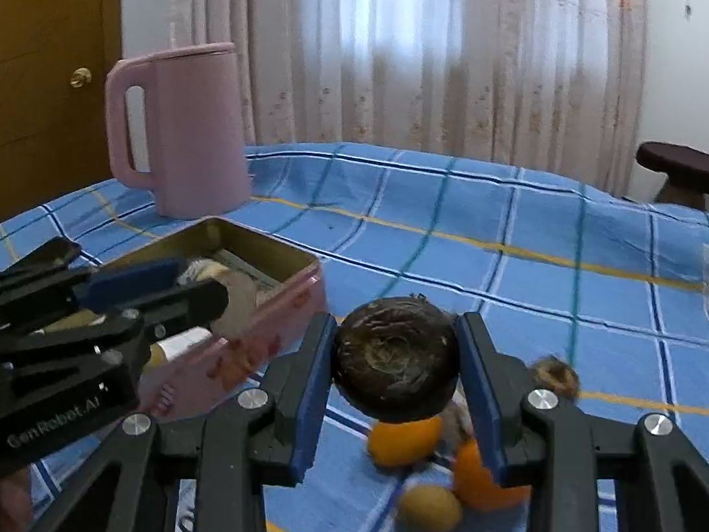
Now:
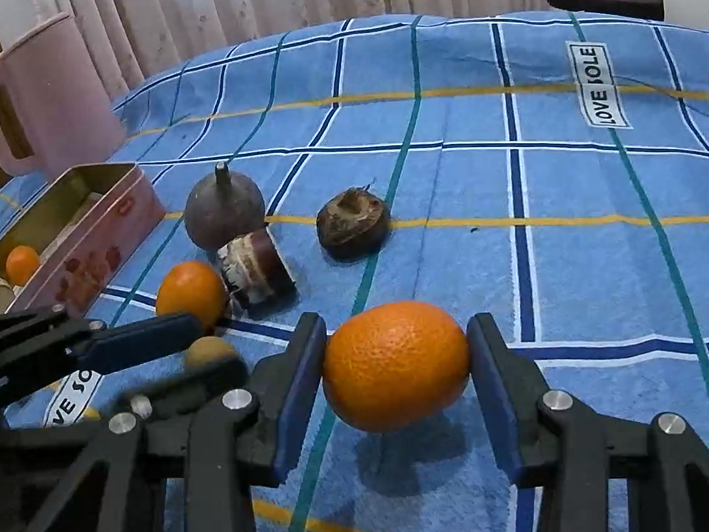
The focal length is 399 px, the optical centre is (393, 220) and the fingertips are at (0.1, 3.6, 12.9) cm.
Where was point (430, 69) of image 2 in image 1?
[591, 243]
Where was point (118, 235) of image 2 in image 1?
[286, 325]
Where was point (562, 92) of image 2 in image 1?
[691, 290]
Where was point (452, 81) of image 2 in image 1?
[607, 259]
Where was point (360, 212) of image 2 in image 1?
[564, 382]
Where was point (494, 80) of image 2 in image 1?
[642, 268]
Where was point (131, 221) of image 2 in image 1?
[300, 314]
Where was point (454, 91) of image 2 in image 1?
[608, 269]
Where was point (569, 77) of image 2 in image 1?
[700, 278]
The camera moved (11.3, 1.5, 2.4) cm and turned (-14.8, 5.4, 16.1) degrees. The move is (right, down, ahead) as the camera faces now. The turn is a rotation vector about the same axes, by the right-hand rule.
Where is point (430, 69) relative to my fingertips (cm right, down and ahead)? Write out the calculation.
In image 1: (591, 243)
Lens distortion: too large to triangulate
Depth by eye: about 33.2 cm
Right of the camera: about 3.3 cm
Down from the camera: about -13.3 cm
Offset = (right, down, depth) - fingertips = (3.3, -13.3, 33.2) - (0.1, 3.6, 12.9) = (3.2, -16.9, 20.3) cm
If I closed now, would that point be between the fingertips? no
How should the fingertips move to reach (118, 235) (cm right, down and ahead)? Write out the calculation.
In image 1: (286, 325)
Lens distortion: too large to triangulate
Depth by eye: about 23.6 cm
Right of the camera: about -19.6 cm
Down from the camera: about 1.1 cm
Offset = (right, down, depth) - fingertips = (-19.6, 1.1, 23.6) - (0.1, 3.6, 12.9) = (-19.7, -2.5, 10.7) cm
If I closed now, would that point be between the fingertips? no
